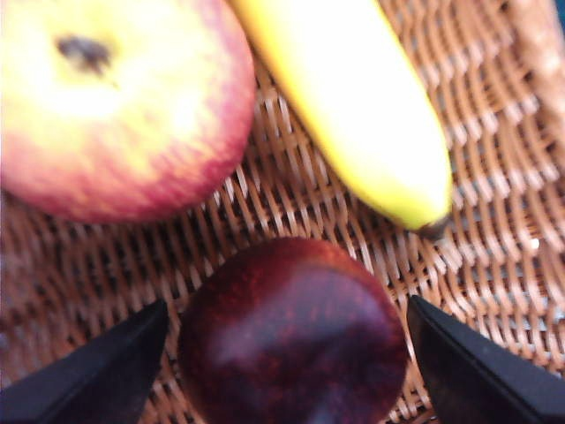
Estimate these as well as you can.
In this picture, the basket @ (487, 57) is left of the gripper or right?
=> right
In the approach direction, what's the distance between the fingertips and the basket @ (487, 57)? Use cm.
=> 2.4 cm
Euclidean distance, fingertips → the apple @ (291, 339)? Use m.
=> 0.032 m
